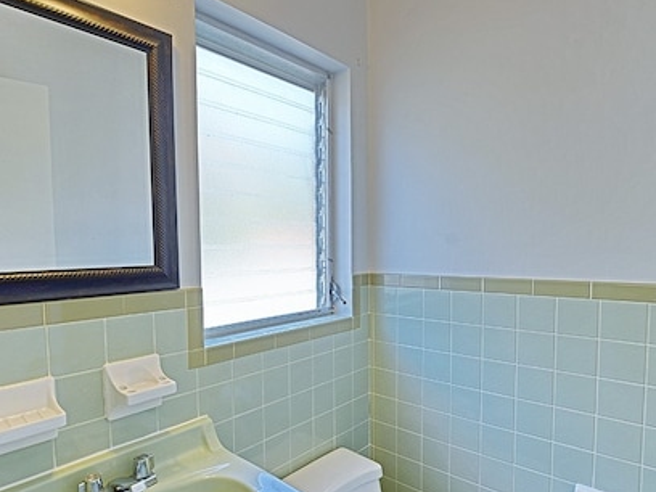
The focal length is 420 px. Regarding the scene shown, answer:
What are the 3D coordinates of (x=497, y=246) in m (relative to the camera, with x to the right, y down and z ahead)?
(0.58, 0.01, 1.43)

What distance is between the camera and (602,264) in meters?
1.24

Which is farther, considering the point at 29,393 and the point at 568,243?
the point at 568,243

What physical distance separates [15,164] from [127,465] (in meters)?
0.73

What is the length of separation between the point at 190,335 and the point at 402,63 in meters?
1.27

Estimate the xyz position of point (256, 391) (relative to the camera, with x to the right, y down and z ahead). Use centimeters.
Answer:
(-22, 46, 130)

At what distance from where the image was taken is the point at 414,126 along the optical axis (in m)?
1.63

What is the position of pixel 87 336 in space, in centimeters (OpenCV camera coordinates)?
(-55, 21, 96)

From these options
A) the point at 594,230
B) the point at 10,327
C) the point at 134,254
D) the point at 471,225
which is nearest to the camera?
the point at 10,327

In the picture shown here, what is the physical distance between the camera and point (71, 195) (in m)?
0.96

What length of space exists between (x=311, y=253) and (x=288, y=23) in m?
0.81

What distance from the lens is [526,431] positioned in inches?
53.8

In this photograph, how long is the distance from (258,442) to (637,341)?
117cm

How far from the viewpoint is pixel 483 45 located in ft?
4.80

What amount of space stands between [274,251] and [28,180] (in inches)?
32.0

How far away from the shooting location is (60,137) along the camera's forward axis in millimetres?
953

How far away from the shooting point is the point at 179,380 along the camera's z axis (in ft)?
3.67

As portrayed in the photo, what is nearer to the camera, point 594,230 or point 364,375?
point 594,230

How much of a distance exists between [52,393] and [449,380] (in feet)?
4.07

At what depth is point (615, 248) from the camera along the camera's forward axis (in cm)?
122

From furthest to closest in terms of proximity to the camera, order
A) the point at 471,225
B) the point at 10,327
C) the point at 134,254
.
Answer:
1. the point at 471,225
2. the point at 134,254
3. the point at 10,327

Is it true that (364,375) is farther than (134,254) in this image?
Yes

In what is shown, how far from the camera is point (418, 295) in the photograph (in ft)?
5.30
